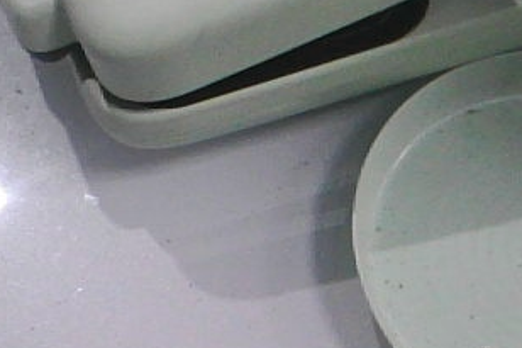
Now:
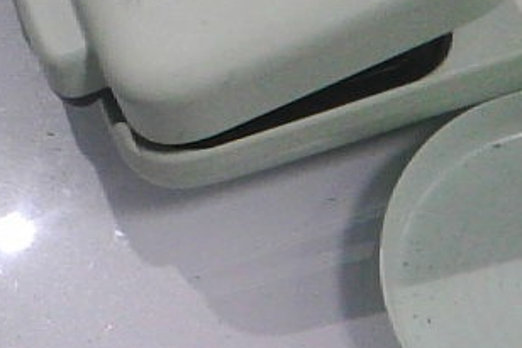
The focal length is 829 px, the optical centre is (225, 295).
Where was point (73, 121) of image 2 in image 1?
[42, 77]
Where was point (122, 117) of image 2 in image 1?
[92, 74]
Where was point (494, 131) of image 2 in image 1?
[469, 96]
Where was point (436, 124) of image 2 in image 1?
[410, 89]
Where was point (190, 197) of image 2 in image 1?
[162, 159]
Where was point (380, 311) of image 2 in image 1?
[352, 276]
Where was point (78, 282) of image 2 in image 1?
[47, 244]
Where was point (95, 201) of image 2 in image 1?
[65, 161]
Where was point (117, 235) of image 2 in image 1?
[87, 196]
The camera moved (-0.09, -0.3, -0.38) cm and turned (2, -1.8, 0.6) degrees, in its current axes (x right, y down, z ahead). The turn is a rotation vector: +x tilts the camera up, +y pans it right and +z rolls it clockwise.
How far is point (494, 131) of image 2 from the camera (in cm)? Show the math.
In image 1: (469, 96)
Lens distortion: small
Without the rotation = (469, 96) rotated by (-2, 1.8, -0.6) degrees = (494, 122)
Disparity in y = 122 - 131 = -9 px, too small to triangulate
Estimated depth ≈ 38.5 cm
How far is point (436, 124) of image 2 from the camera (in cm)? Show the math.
In image 1: (410, 89)
Lens distortion: small
Without the rotation = (410, 89) rotated by (-2, 1.8, -0.6) degrees = (434, 116)
Disparity in y = 116 - 124 = -8 px, too small to triangulate
Estimated depth ≈ 39.9 cm
